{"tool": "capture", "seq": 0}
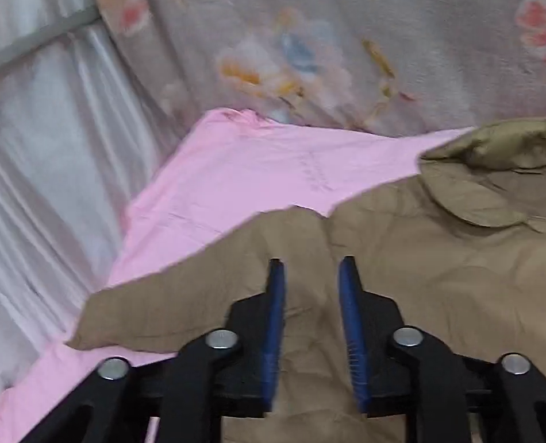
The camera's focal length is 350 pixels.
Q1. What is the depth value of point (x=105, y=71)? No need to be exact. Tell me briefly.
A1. The camera is 566 millimetres from point (x=105, y=71).

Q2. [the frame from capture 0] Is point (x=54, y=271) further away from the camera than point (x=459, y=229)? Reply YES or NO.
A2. YES

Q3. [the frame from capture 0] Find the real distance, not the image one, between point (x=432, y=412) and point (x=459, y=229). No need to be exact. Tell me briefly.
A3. Estimated: 317 millimetres.

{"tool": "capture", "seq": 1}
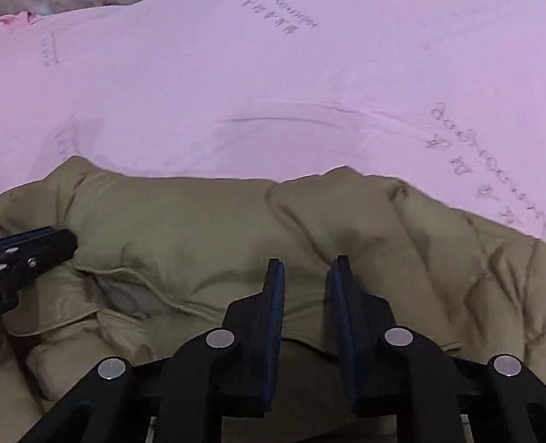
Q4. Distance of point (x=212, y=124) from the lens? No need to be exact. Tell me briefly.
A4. It's 237 millimetres away.

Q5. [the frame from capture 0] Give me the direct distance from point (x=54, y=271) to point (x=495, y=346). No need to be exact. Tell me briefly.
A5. It comes to 638 millimetres.

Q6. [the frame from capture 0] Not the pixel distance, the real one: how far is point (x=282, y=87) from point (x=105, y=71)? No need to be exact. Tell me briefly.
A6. 337 millimetres or so.

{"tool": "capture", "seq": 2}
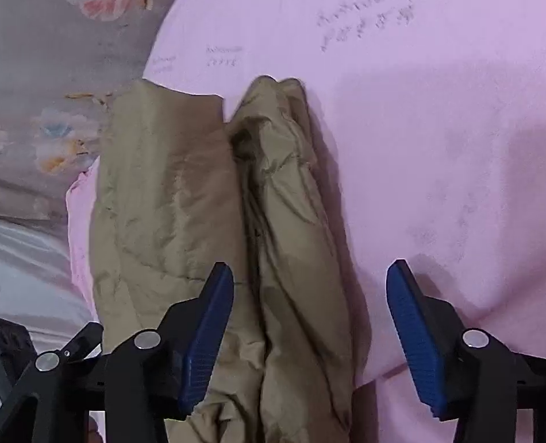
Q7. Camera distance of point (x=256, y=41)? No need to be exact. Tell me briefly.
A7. Looks like 297 millimetres.

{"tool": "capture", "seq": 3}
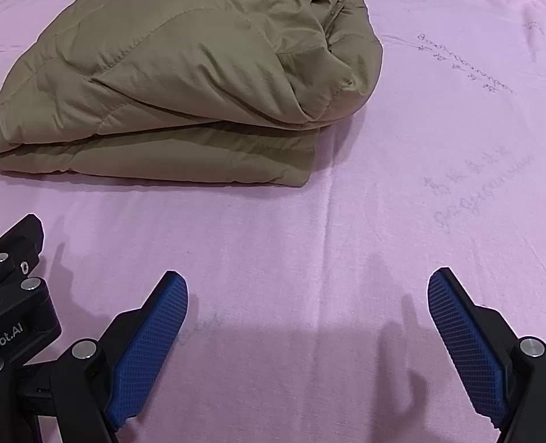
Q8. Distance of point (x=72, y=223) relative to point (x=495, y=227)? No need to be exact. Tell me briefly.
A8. ~224 millimetres

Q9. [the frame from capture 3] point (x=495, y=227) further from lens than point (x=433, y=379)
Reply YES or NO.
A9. YES

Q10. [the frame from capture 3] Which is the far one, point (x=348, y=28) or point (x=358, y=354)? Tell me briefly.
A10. Point (x=348, y=28), it's more distant.

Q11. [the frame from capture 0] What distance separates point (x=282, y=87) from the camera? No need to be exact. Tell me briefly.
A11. I'd say 601 millimetres.

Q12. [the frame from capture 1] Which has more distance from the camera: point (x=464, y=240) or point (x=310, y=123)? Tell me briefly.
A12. It's point (x=310, y=123).

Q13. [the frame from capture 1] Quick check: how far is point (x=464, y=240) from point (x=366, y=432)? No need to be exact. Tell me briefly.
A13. Approximately 78 millimetres.

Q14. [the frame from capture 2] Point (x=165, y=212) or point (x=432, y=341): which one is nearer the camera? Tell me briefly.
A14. Point (x=432, y=341) is closest.

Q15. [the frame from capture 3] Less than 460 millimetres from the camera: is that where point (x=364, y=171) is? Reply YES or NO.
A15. YES

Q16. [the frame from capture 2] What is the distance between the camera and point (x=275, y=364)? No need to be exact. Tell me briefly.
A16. It's 136 millimetres away.

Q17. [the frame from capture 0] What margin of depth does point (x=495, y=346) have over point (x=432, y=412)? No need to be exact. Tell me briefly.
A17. I'd say 167 millimetres.

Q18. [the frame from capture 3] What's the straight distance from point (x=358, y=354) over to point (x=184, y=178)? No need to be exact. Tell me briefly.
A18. They're about 121 millimetres apart.

